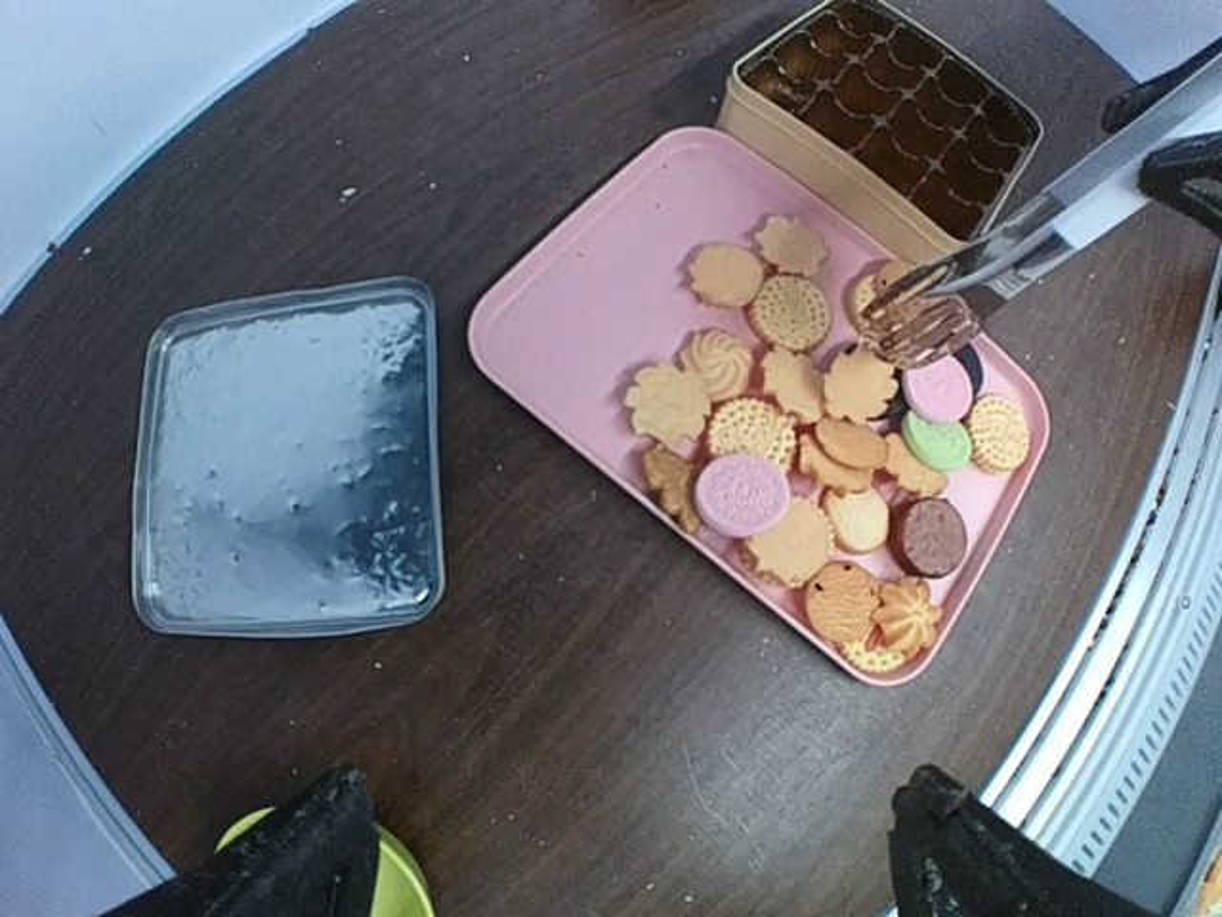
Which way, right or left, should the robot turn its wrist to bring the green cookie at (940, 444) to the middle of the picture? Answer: right
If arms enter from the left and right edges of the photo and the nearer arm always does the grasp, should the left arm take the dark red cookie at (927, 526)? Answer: no
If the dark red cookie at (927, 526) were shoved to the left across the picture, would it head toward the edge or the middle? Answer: the middle
